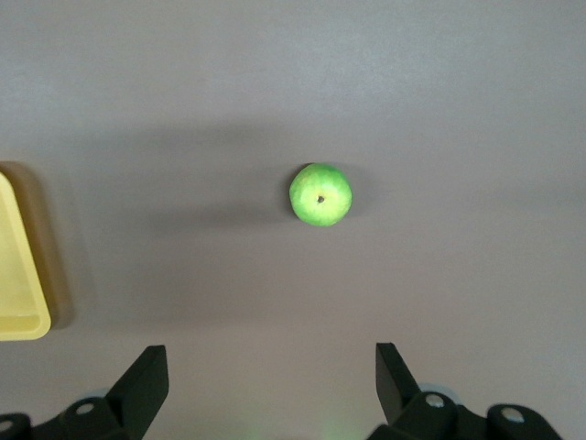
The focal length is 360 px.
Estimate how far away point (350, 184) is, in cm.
48.7
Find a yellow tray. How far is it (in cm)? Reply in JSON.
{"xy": [25, 320], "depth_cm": 54.1}
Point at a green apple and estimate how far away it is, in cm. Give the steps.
Position in the image: (320, 192)
Edge pixels: (298, 173), (342, 217)
Span in pixels = √((342 - 298)² + (217 - 173)²) = 62 px
Physical span ≈ 7.7 cm
Distance = focal length × physical span / span in pixels = 360 × 7.7 / 62 = 44.7 cm
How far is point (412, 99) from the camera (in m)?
0.449
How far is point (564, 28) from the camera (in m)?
0.423
